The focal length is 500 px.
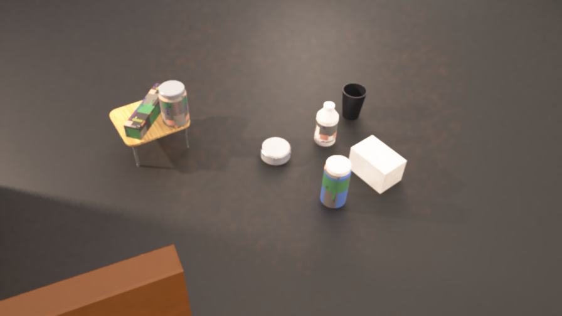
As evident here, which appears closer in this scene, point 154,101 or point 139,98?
point 154,101

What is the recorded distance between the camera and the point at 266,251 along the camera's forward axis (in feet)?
3.88

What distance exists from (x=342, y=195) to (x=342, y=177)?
0.07 meters

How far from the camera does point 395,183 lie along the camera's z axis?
1.35 m

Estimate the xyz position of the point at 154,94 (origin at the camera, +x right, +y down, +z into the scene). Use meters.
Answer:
(-0.349, -0.176, 1.373)

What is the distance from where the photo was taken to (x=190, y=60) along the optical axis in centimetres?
173.0

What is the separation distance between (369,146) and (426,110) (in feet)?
1.15

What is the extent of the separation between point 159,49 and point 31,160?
0.62 m

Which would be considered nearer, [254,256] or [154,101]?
[254,256]

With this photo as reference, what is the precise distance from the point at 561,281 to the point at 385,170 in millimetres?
477

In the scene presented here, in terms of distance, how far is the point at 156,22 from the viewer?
189.8 centimetres

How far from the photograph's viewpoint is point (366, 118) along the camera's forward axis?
1543mm

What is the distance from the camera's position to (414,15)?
201.4 centimetres

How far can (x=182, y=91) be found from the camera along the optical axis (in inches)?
50.18

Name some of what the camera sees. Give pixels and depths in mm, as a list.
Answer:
- jar (174,104): 1275 mm
- can (275,151): 1375 mm
- bottle (326,125): 1390 mm

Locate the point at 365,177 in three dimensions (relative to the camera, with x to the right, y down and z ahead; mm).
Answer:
(228, 52, 1345)

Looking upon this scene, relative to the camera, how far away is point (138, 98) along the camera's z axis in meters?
1.57

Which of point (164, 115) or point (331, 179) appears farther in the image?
point (164, 115)
